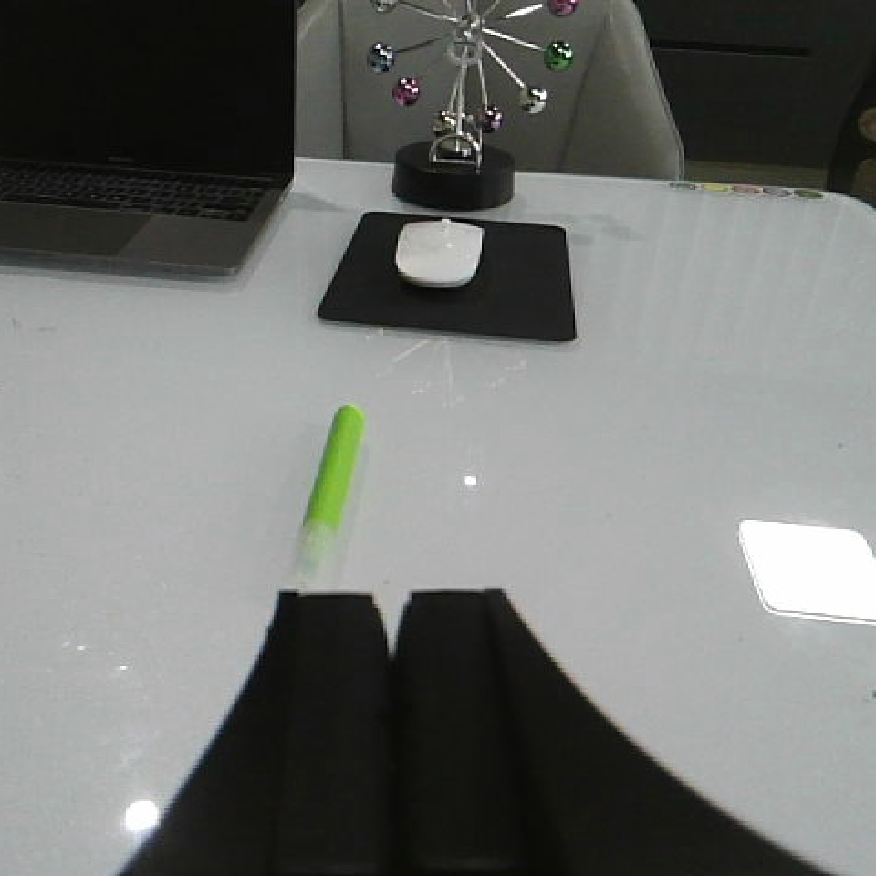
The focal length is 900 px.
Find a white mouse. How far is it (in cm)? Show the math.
Position in the image: (438, 254)
Endpoints: (396, 247), (478, 257)
Size in pixels = sqrt((478 - 396)^2 + (257 - 247)^2) = 83 px
Physical size ≈ 5.6 cm
Distance from the camera = focal length * physical size / size in pixels = 900 * 5.6 / 83 = 60.7 cm
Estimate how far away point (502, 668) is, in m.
0.096
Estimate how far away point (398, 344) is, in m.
0.547
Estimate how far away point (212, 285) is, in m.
0.608
